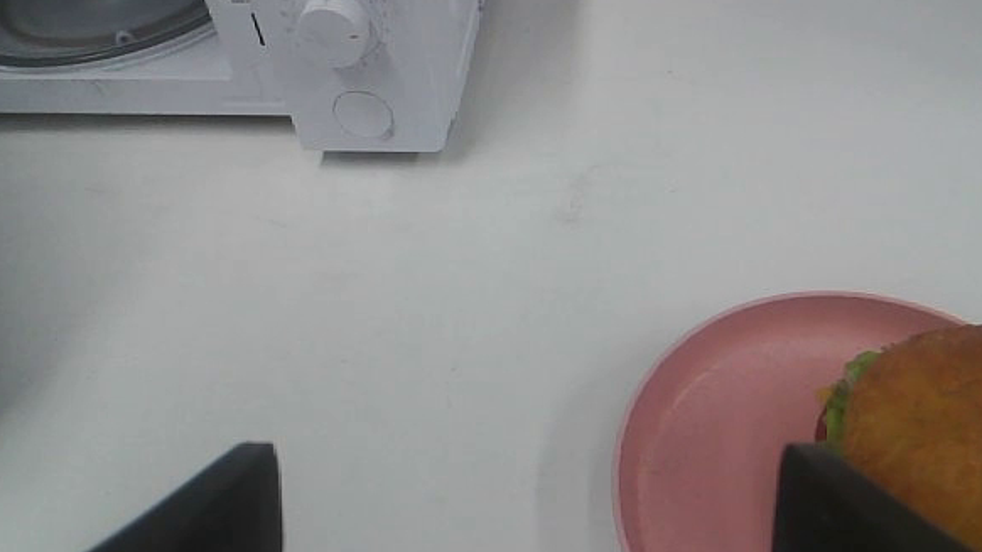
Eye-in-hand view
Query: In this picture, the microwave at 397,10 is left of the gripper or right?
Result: left
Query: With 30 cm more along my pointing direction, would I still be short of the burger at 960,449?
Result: no
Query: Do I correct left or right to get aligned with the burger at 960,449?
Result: right
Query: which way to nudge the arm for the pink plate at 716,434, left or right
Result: right
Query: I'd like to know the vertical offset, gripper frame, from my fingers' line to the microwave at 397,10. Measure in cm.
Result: up by 4.6 cm
